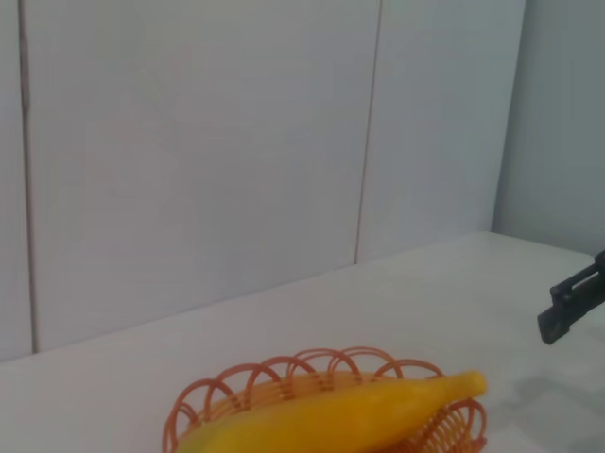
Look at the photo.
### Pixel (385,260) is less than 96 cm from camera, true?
yes

